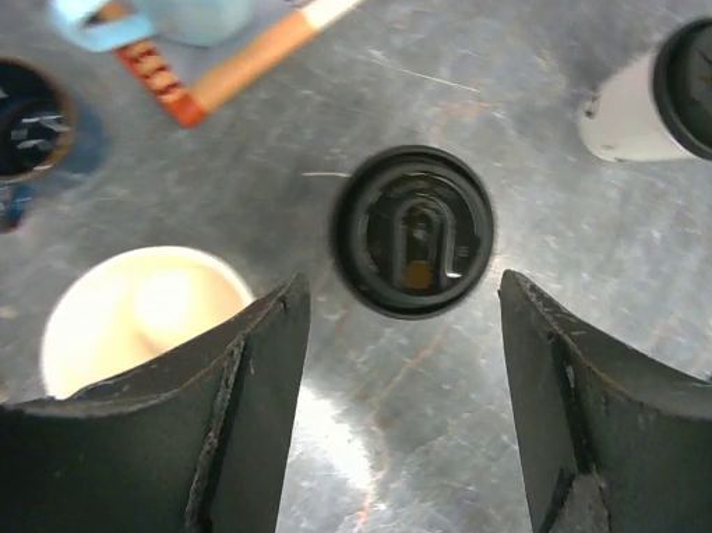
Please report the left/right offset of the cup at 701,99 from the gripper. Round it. right: 17 centimeters
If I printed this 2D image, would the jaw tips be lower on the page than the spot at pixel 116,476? no
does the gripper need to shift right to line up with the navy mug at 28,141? no
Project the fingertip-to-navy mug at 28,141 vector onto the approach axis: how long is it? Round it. 16 centimeters
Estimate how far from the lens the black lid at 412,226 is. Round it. 27 centimeters
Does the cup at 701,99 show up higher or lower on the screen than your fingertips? higher
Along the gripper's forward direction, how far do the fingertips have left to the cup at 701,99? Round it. 17 centimeters
